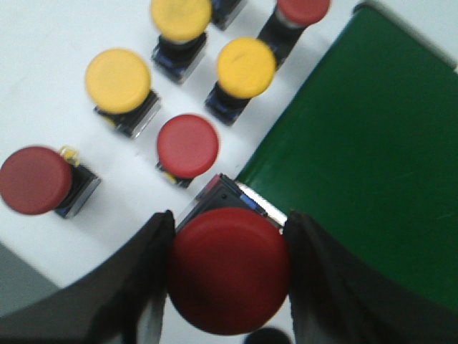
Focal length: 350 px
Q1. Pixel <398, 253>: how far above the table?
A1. 6.7 cm

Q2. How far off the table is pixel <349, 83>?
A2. 6.8 cm

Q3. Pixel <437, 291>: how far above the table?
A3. 6.6 cm

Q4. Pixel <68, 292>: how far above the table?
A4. 20.7 cm

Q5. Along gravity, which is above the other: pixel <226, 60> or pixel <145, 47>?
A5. Pixel <226, 60>

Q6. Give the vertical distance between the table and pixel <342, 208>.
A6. 6.8 cm

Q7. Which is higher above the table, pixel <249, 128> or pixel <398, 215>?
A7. Pixel <398, 215>

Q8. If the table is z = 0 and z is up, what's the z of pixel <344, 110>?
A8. 6.8 cm

